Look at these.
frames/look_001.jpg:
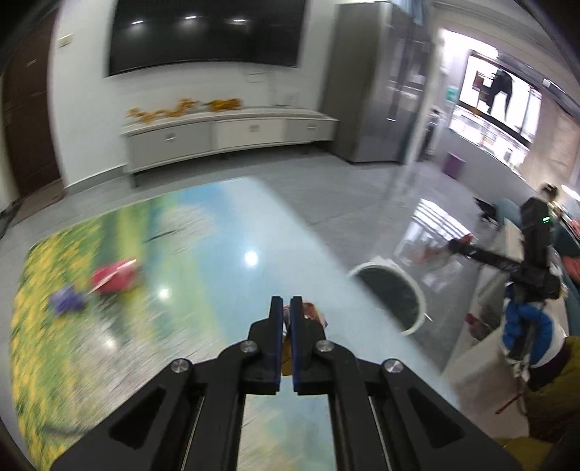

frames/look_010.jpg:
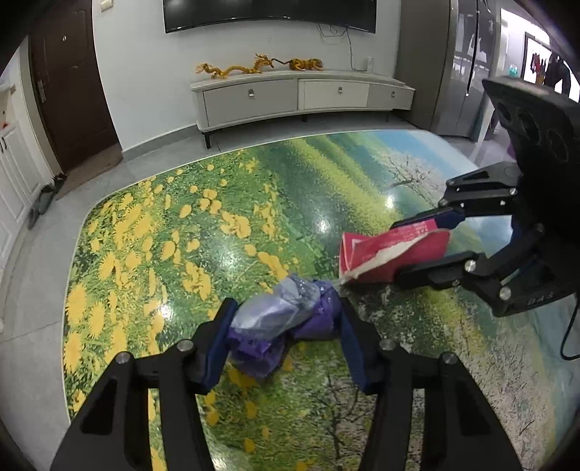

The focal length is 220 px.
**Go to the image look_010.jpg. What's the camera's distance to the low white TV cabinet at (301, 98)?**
I'd estimate 1.22 m.

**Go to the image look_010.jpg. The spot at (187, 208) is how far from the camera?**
It's about 0.19 m away.

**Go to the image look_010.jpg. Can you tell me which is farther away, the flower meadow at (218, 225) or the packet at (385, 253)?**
the flower meadow

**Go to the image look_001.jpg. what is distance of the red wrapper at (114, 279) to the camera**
Close to 0.21 m.

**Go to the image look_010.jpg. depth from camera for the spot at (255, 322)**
I'd say 0.09 m.

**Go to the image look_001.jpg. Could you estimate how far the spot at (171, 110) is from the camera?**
It's about 1.25 m away.

